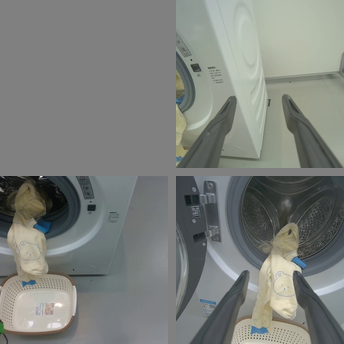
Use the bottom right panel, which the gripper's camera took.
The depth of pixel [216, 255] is 0.346 m.
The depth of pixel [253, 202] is 0.562 m.
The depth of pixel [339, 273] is 0.320 m.
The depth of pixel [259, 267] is 0.348 m.
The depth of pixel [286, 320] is 0.409 m.
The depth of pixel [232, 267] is 0.367 m.
